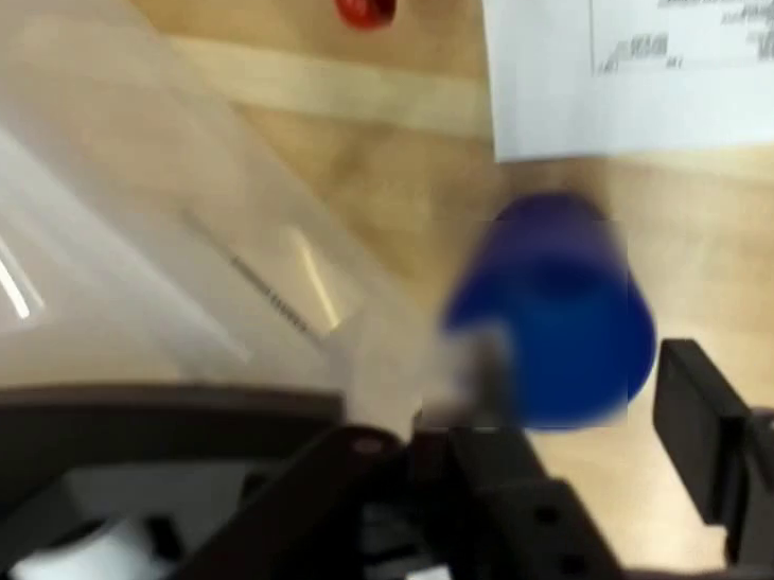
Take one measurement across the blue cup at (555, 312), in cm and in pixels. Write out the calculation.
Real span: about 9.2 cm
Endpoints: (488, 230), (629, 401)
Span in the image = sqrt((629 - 488)^2 + (401 - 230)^2) = 222 px
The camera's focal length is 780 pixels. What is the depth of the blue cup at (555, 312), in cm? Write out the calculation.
Distance = focal length * real span / span in the image = 780 * 9.2 / 222 = 32.3 cm
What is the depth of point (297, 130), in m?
0.368
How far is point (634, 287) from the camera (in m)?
0.294
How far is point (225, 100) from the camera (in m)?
0.367
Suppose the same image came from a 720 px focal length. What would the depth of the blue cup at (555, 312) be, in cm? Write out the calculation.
Distance = focal length * real span / span in the image = 720 * 9.2 / 222 = 29.8 cm
